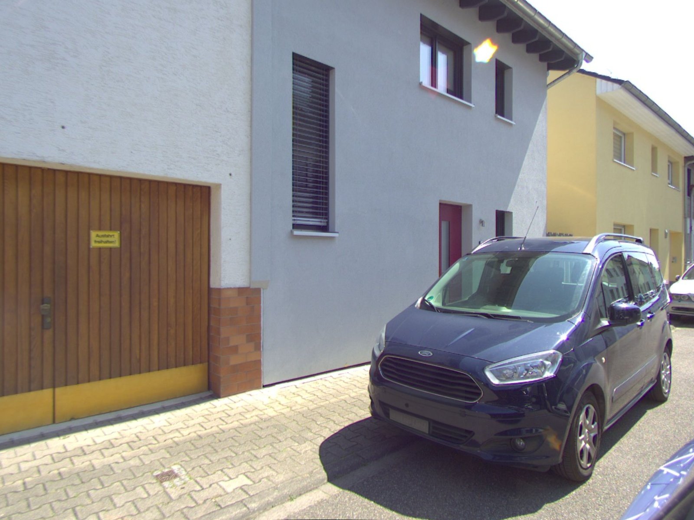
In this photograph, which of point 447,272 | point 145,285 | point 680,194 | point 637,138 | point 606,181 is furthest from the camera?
point 680,194

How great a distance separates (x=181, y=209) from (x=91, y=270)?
105 cm

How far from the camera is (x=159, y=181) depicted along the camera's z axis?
4297 mm

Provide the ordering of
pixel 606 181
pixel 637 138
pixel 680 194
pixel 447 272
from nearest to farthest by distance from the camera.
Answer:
pixel 447 272 → pixel 606 181 → pixel 637 138 → pixel 680 194

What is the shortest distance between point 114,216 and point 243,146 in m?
1.49

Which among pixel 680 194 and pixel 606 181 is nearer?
pixel 606 181

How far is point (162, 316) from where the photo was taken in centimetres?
432

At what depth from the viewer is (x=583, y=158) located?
11.9 m

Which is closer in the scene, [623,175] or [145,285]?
[145,285]

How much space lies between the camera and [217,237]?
15.1 ft

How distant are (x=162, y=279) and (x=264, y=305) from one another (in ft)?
3.74

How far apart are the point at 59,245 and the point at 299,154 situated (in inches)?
107

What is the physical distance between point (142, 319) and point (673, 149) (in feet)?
65.6

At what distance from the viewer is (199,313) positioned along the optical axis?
4.58 meters

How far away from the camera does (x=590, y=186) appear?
11.7 m

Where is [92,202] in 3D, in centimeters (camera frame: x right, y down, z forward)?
(-236, -51, 388)

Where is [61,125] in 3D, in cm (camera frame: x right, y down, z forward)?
(-239, -109, 349)

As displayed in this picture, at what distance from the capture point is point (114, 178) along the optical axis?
13.2ft

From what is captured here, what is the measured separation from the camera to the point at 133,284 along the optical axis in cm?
412

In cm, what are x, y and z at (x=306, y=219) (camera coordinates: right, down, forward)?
(-52, -49, 539)

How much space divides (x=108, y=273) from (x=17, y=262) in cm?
71

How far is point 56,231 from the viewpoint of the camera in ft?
12.1
